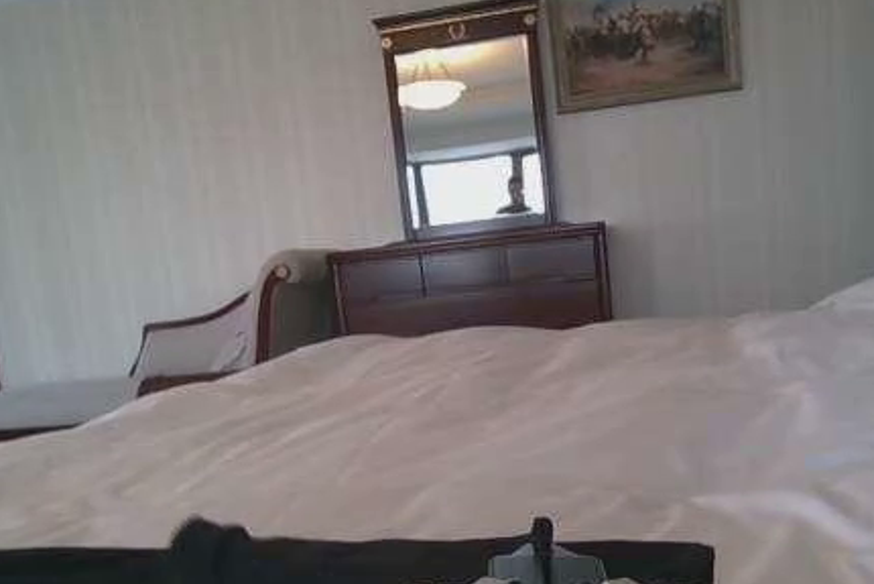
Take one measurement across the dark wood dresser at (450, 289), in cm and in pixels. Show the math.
True size ~ 114.3 cm
Endpoints: (335, 303), (605, 271)
Size in the image = sqrt((605 - 335)**2 + (303 - 271)**2) = 272 px
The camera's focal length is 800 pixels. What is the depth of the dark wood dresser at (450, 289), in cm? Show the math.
Distance from the camera = focal length * true size / size in the image = 800 * 114.3 / 272 = 336.2 cm
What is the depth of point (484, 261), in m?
3.246
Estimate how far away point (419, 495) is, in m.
0.574
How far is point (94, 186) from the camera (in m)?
3.967
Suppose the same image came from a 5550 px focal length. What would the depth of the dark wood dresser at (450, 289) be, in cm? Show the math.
Distance from the camera = focal length * true size / size in the image = 5550 * 114.3 / 272 = 2332.2 cm
